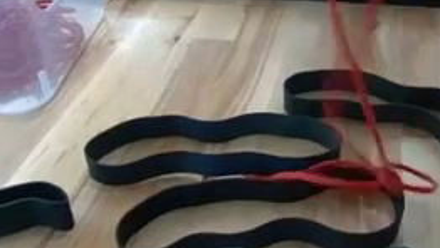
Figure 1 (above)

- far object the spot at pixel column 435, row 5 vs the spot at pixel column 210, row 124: spot at pixel column 435, row 5
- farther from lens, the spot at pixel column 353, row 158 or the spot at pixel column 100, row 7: spot at pixel column 100, row 7
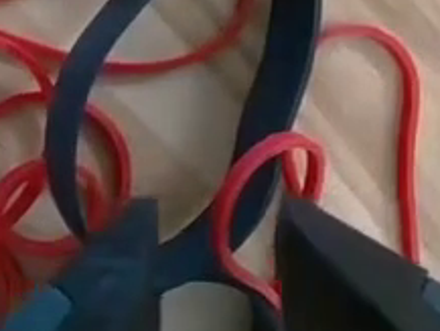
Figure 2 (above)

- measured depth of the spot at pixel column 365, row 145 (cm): 14
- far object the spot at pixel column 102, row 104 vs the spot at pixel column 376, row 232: spot at pixel column 376, row 232
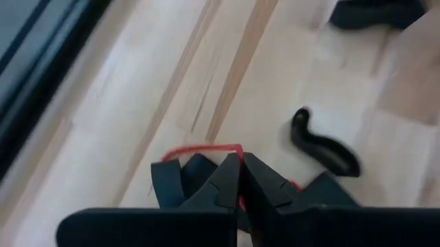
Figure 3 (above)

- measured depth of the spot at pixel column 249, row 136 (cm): 16
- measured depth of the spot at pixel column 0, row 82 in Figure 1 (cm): 37
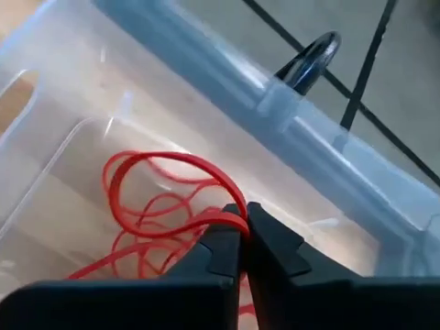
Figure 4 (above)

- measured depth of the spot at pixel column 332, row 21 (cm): 185
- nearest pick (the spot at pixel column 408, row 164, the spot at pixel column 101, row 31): spot at pixel column 101, row 31
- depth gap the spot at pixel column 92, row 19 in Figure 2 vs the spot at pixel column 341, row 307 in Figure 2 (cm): 4
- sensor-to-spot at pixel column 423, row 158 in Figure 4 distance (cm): 189
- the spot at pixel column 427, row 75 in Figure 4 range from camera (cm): 223
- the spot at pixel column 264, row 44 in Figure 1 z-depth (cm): 44
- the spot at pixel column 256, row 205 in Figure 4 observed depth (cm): 10
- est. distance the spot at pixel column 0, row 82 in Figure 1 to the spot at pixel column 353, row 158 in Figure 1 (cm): 23
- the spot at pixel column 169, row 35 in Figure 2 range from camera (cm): 12
